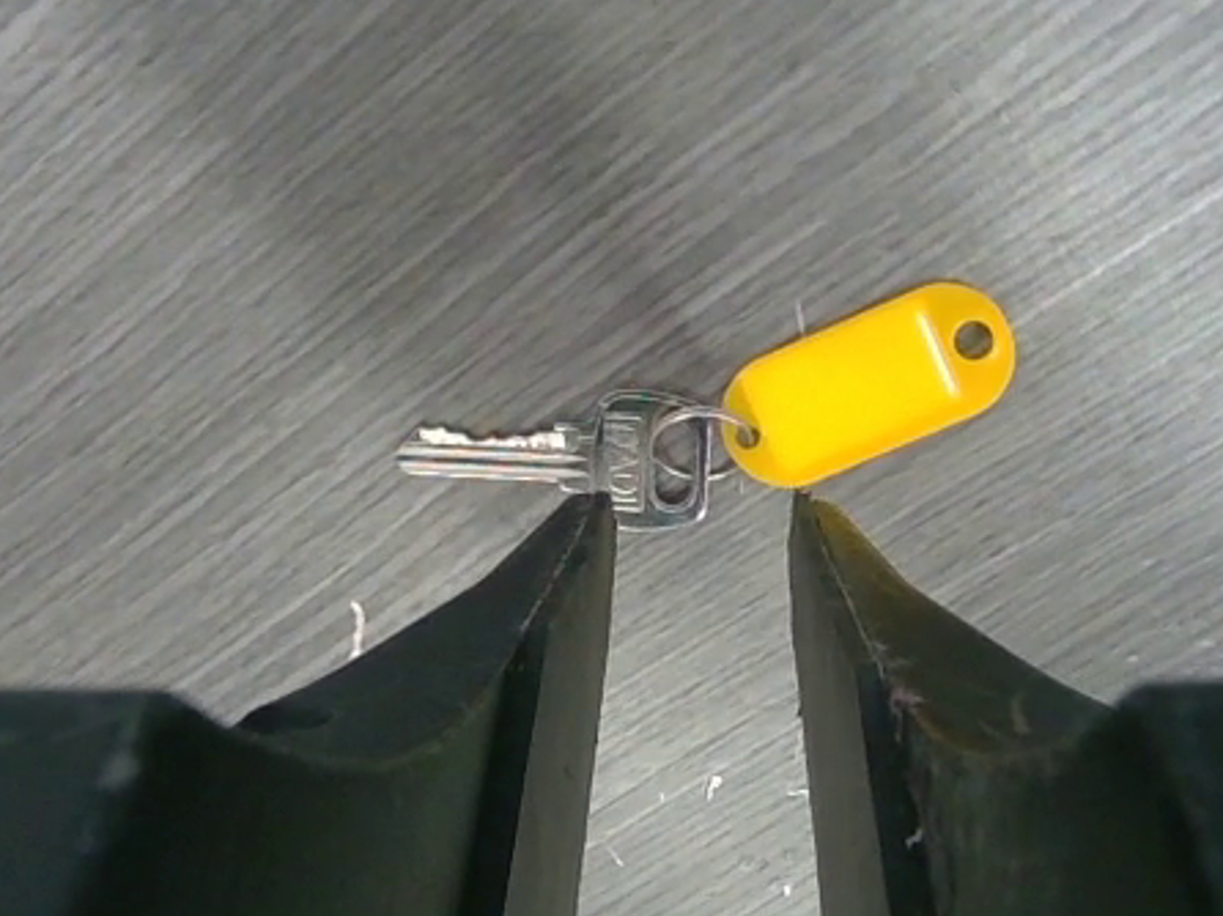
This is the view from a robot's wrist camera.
### Horizontally speaking, is the silver key at (x=604, y=451) between the yellow-tagged key at (x=922, y=360) and the left edge of the image?
yes

### Name the side of the silver key at (x=604, y=451) where the yellow-tagged key at (x=922, y=360) isn't, left or right.
left

